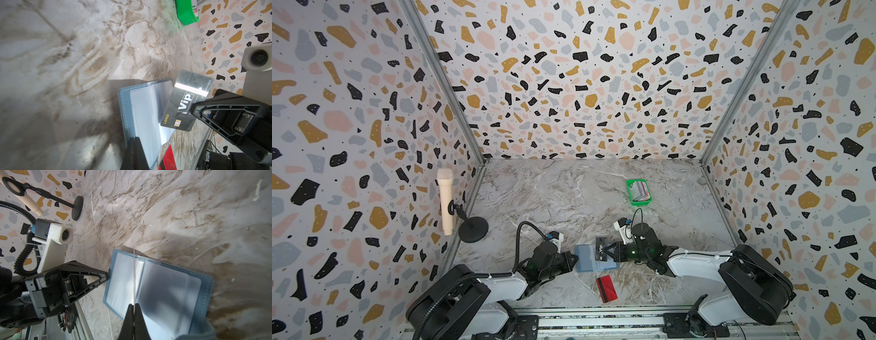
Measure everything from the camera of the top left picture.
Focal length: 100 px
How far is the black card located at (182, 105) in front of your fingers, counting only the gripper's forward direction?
Approximately 5.3 cm

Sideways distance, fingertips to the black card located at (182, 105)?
Right: 7.1 cm

